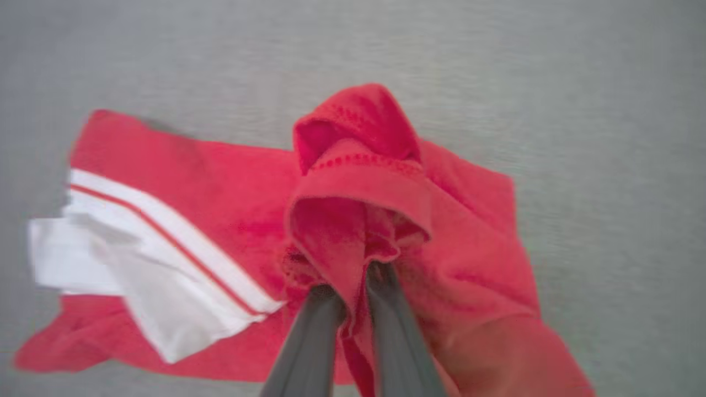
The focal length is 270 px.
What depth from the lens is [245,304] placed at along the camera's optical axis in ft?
0.465

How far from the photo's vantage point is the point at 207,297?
14.3 centimetres

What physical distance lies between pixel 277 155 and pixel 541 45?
21.6cm

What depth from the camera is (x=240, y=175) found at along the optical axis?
6.75 inches

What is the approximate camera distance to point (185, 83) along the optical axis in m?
0.223

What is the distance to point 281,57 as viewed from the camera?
222 mm

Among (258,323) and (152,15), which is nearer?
(258,323)

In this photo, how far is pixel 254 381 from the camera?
0.496 ft

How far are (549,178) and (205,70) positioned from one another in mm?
270

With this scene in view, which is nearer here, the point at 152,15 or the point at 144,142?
the point at 144,142

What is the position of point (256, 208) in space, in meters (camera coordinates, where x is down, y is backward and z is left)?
(0.005, -0.161, 0.057)

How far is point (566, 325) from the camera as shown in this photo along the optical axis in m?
0.144

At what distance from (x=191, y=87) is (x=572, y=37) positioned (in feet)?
1.004

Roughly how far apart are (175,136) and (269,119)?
0.063 metres

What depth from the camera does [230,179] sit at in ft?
0.558

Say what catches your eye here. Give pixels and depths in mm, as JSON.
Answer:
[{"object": "garment", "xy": [220, 193], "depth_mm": 166}]

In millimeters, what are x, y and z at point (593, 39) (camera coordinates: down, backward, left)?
(-125, -203, -188)
